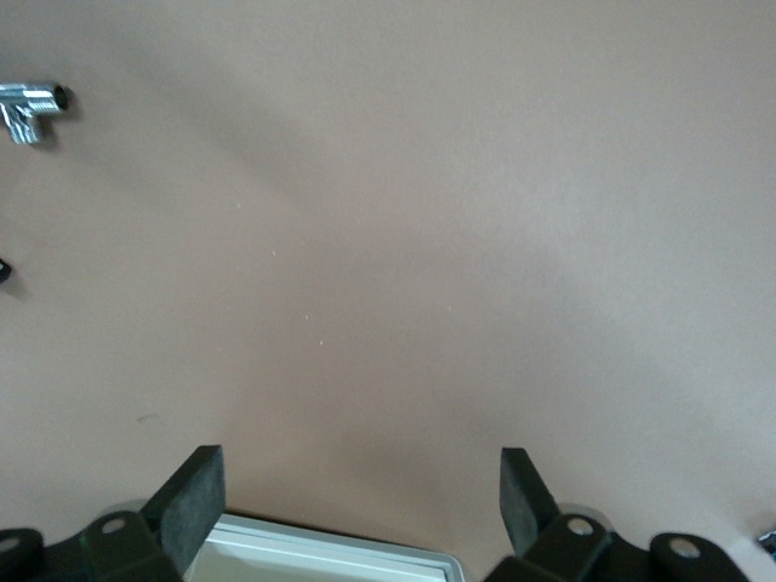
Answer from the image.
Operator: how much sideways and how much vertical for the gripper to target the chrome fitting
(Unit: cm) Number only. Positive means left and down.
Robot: (22.0, -16.8)
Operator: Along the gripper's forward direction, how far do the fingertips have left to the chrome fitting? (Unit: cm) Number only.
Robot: 14.8
